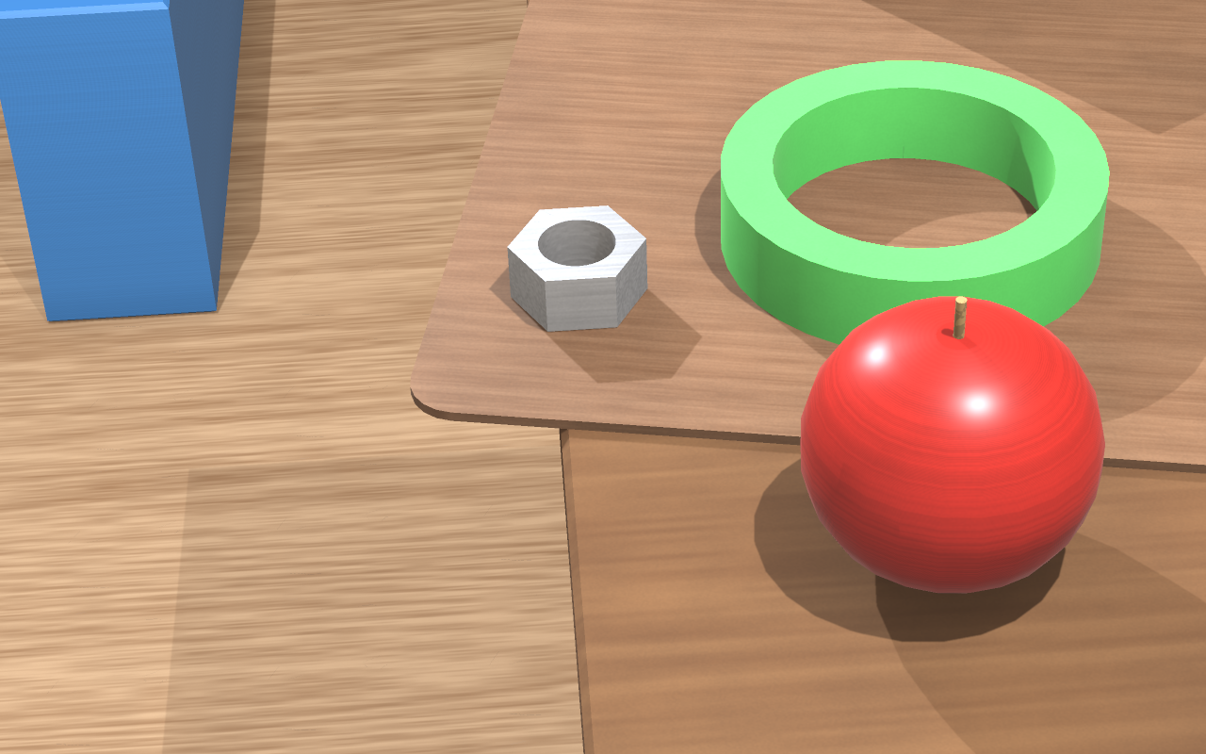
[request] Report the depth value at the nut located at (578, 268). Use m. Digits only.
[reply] 0.674
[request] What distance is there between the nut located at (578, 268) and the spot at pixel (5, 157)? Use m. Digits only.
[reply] 1.663
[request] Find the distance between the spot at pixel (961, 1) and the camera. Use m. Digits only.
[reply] 0.804
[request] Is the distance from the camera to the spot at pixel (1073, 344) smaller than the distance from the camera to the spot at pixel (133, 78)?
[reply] Yes.
